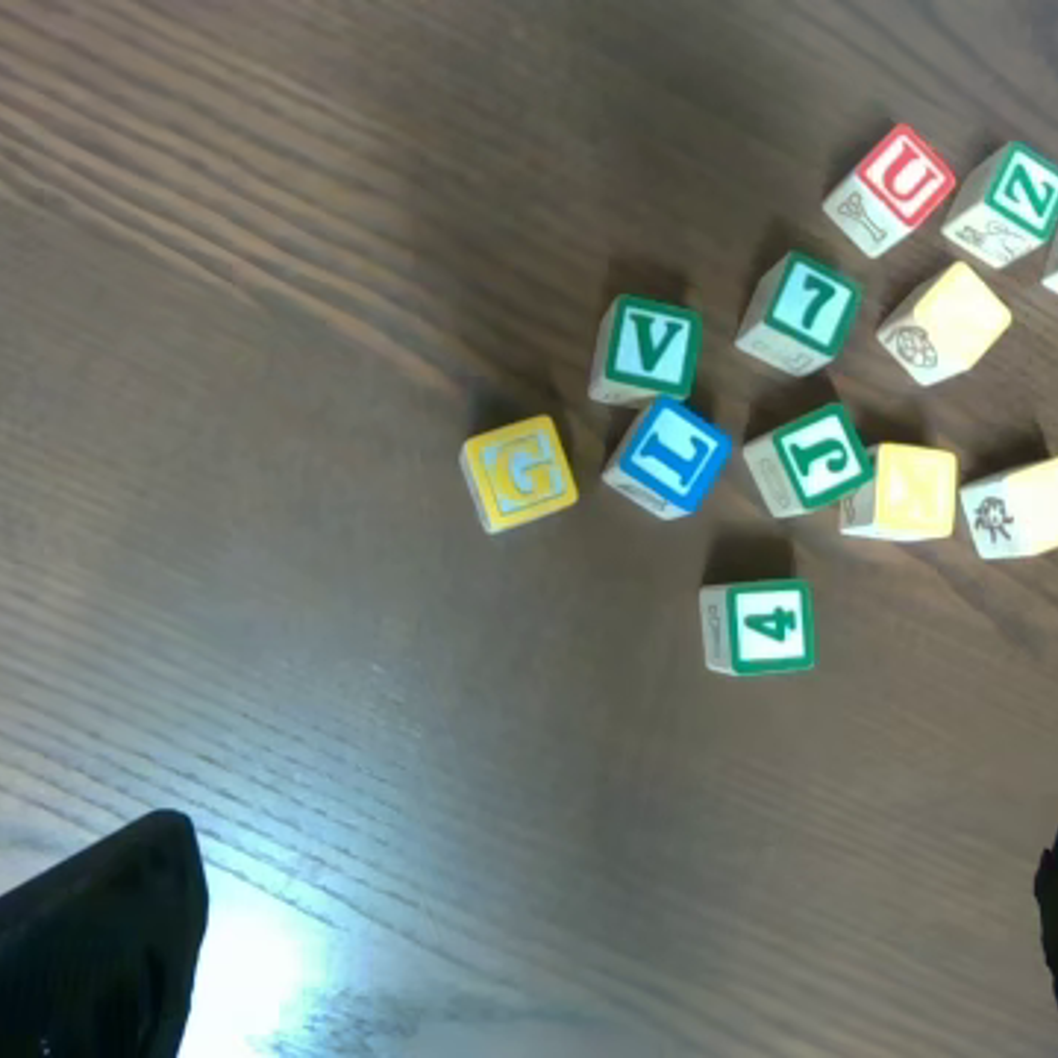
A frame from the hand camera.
Prompt: To make the blue-lettered cube at (671, 456)'s bounding box enclose the yellow cube at (512, 459) as well, do you extend it on the left or right side?
Response: Left

Prompt: From the camera's view, does putting your hand on the left side of the block at (897, 180) and pushing move the block at (897, 180) toward the blue-lettered cube at (671, 456)?
Response: No

Prompt: If the arm picks up the block at (897, 180) and sets it down on the yellow cube at (512, 459), is its sideways motion in the image rightward?
Response: No

